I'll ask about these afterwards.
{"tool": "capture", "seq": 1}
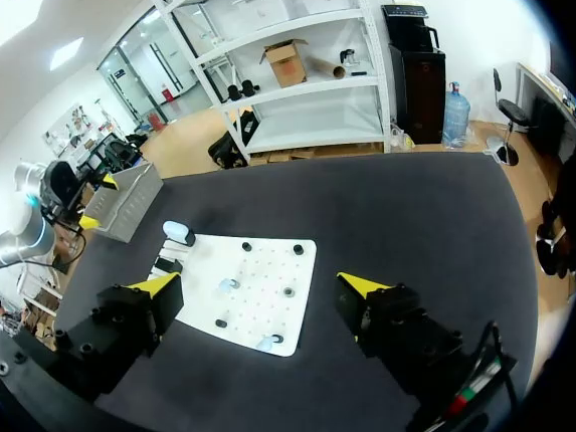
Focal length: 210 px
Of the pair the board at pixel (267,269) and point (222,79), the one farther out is point (222,79).
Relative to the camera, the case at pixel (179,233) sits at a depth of 12.8 in.
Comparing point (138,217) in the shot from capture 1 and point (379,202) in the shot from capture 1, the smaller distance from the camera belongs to point (379,202) in the shot from capture 1.
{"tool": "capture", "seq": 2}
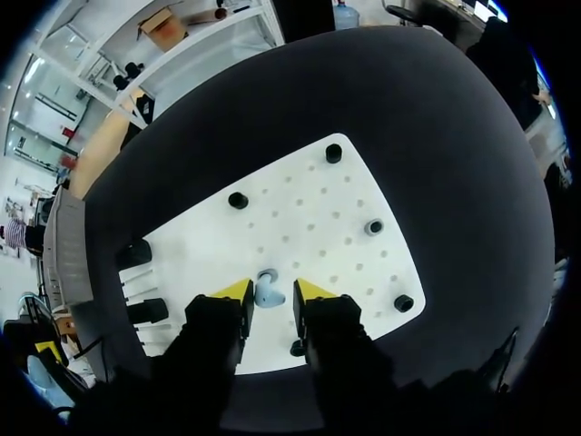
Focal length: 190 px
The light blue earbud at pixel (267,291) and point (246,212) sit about 2.7 in from each other.
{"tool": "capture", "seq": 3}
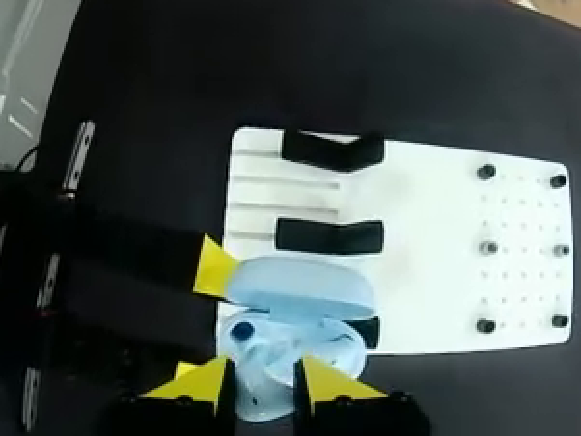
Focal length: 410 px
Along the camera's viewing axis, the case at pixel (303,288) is 5.0 in out.
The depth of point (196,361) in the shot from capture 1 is 8.9 in.
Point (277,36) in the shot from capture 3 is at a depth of 12.5 in.
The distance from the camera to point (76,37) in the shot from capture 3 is 12.1 in.
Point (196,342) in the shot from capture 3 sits 10.7 in from the camera.
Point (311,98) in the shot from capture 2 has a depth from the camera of 6.5 in.
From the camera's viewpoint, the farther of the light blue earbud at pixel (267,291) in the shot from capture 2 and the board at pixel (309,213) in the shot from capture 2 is the board.
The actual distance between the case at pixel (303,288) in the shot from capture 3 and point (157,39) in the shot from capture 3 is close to 11.0 in.
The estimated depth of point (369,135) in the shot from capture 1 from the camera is 52.1 in.
